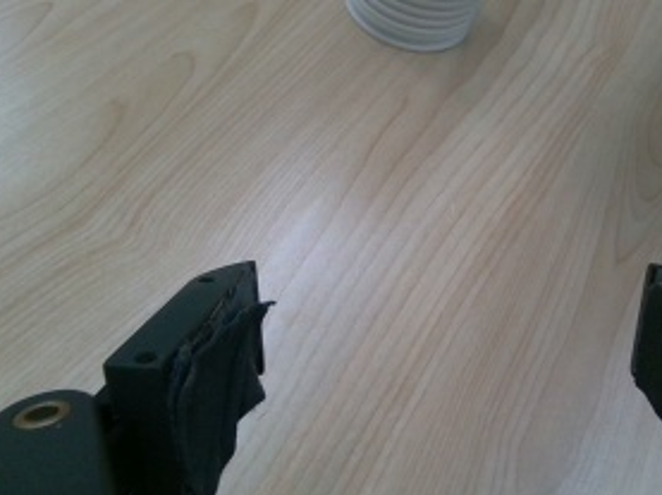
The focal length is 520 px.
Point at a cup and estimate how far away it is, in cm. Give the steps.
Pixel: (419, 25)
Edges: (359, 26), (472, 26)
Apparent size = 472 - 359 = 113 px
Real size: about 6.1 cm
Distance = focal length * real size / apparent size = 520 * 6.1 / 113 = 28.1 cm
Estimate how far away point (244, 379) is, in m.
0.084
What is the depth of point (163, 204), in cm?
20.3
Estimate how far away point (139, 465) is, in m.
0.067
